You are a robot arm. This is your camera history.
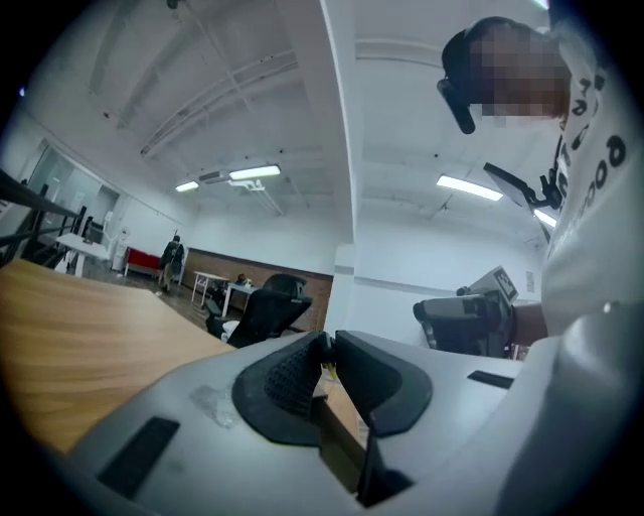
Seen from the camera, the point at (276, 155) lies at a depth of 2.6 m.
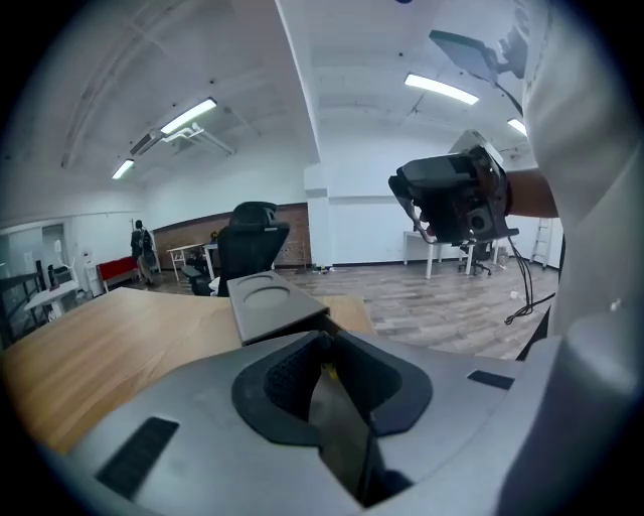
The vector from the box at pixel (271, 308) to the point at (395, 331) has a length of 1.4 m.
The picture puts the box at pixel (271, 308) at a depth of 0.2 m.
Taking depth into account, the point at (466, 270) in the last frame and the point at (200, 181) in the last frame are 6.2 m apart.
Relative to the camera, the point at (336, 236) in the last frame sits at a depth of 3.1 m.
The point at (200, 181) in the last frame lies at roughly 2.9 m from the camera.
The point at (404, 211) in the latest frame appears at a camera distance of 2.9 m.
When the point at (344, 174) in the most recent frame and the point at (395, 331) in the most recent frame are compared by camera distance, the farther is the point at (344, 174) in the most recent frame.
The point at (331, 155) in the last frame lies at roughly 2.6 m from the camera.
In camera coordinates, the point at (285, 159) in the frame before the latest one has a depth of 2.7 m.
